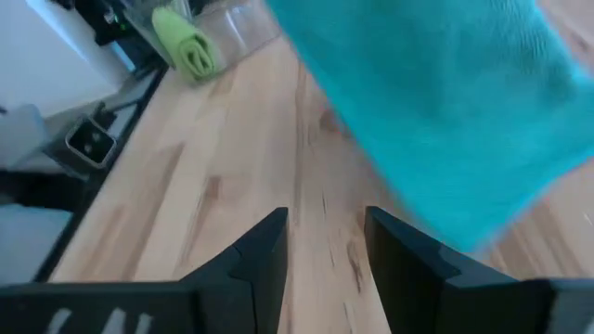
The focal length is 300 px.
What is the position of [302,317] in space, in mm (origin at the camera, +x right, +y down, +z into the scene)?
(1, 82, 165)

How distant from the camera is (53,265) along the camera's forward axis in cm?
26.3

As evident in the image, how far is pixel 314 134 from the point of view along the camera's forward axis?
25.5cm

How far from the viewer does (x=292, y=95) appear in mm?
302

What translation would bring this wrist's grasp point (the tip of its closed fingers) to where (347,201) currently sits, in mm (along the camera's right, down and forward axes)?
(21, 4, 93)

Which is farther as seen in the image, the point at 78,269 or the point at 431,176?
the point at 78,269

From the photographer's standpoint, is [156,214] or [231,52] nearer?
[156,214]

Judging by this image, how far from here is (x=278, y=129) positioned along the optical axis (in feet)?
0.903

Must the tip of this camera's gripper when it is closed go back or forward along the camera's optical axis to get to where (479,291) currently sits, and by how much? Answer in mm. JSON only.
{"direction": "back", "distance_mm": 61}

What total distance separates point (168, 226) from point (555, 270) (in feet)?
0.822

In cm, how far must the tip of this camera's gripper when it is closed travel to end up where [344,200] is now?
9.7

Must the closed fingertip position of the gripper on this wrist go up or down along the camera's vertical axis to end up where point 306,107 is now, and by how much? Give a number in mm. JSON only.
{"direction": "up", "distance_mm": 75}

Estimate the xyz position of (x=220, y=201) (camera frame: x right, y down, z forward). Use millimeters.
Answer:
(-64, 27, 243)

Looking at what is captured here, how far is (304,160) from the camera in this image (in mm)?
240

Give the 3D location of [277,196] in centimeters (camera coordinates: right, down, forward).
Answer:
(-1.7, 2.1, 22.6)

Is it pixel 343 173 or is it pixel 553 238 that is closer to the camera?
pixel 553 238

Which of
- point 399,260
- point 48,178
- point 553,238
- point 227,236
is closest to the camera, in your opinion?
point 399,260

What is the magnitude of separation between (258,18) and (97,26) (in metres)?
0.483

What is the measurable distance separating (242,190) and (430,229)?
14.1 centimetres

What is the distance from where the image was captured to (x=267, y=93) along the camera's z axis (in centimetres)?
32.0

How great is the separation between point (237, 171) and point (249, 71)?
6.22 inches

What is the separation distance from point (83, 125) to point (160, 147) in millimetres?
78

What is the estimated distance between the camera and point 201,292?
0.036 metres

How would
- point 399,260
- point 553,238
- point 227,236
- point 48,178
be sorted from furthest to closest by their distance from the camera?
point 48,178 > point 227,236 > point 553,238 > point 399,260

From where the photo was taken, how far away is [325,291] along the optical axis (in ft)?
0.558

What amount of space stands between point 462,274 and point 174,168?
11.04 inches

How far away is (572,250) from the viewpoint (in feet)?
0.466
